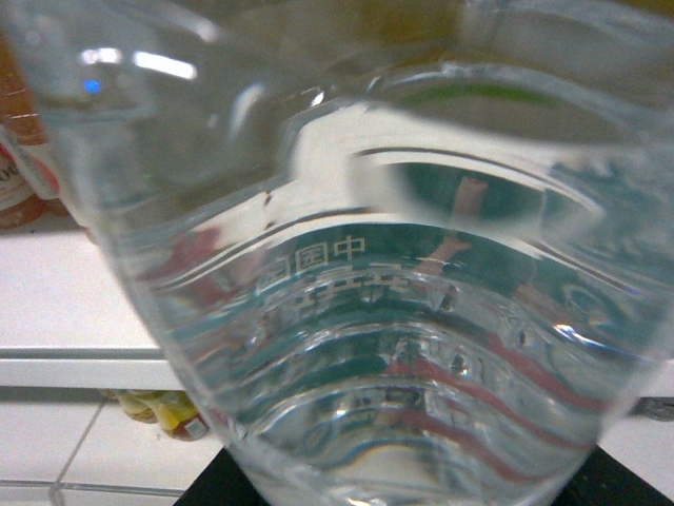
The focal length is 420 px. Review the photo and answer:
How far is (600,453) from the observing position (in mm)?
66

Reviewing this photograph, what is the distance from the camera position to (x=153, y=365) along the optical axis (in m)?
0.293

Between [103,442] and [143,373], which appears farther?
[103,442]

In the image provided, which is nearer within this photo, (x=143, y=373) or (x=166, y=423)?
(x=143, y=373)

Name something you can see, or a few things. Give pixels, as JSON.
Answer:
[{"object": "clear ribbed water bottle", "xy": [358, 317]}]

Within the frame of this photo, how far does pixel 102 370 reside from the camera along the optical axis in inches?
12.01

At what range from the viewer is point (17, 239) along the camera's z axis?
0.435 metres

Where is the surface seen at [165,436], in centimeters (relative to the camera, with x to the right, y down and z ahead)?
(-23.8, 23.1, 55.2)

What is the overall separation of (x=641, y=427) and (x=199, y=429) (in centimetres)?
53.4

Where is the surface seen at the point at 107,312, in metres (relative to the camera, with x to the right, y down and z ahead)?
(-0.188, 0.040, 0.330)

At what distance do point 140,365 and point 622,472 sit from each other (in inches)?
11.84

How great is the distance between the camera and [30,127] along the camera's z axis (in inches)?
12.08

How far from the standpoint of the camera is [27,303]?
35.6 centimetres

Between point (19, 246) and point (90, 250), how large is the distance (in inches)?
3.62

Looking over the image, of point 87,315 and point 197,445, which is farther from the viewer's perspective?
point 197,445

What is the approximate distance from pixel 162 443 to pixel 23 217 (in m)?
0.321

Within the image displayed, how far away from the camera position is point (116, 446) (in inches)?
21.92

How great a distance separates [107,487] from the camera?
0.519 metres
